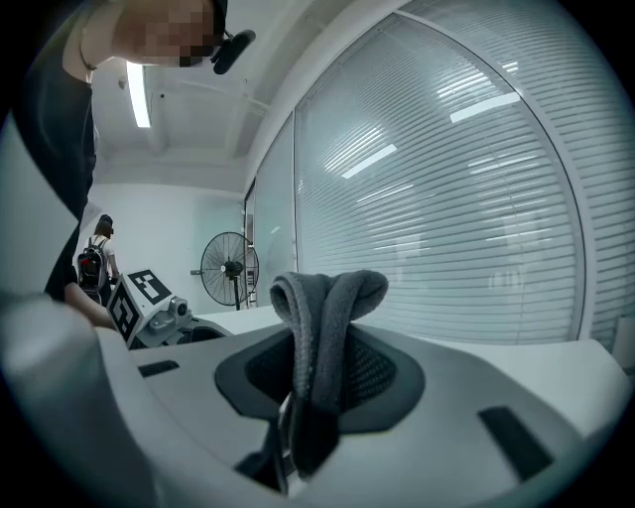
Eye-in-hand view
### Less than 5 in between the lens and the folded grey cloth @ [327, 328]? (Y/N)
Y

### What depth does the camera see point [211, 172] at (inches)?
80.9 in

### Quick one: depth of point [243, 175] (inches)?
95.9 in

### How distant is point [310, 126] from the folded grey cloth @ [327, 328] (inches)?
43.5 in

